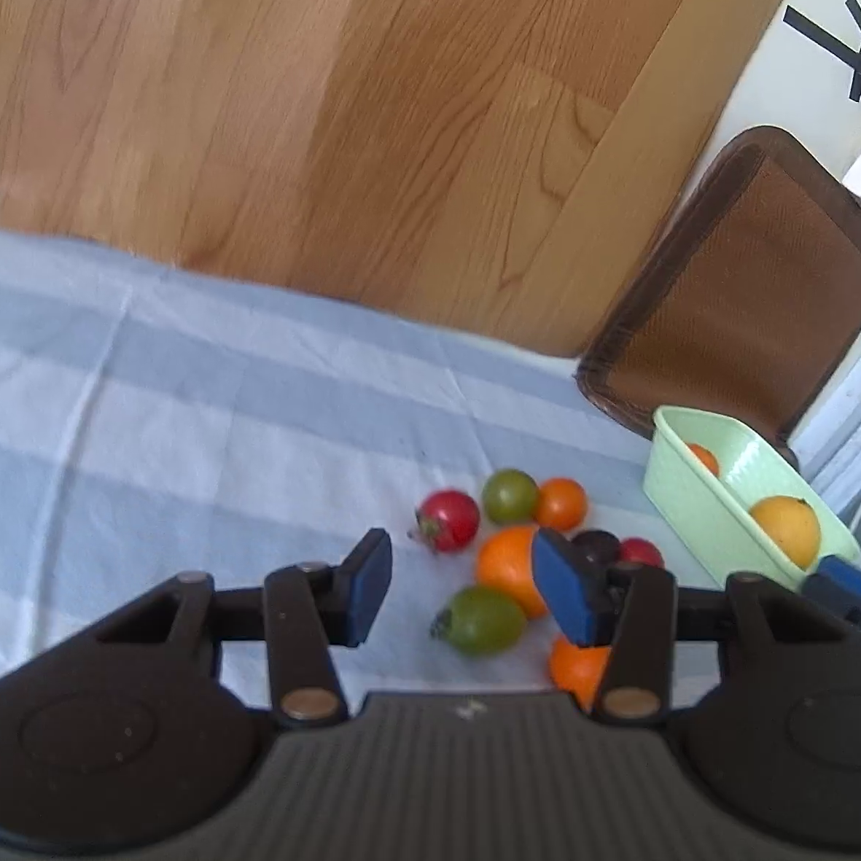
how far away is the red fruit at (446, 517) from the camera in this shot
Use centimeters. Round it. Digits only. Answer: 23
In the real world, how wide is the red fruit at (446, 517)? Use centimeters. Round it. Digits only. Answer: 3
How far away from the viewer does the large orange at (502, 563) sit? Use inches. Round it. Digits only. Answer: 8
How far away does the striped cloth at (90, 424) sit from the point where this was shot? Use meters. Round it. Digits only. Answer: 0.19
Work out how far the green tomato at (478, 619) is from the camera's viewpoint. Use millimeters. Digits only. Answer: 189
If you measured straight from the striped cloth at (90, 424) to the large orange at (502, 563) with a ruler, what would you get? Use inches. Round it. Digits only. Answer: 7
